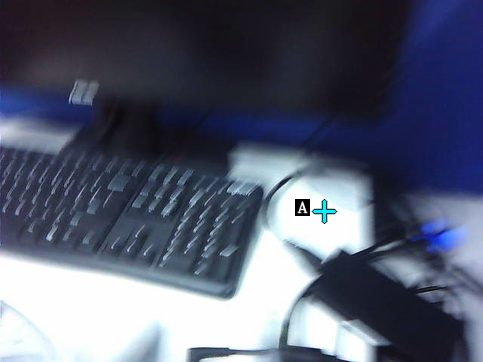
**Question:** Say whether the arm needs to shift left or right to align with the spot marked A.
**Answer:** Right.

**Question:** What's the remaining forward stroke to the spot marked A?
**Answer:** Roughly 0.291 metres.

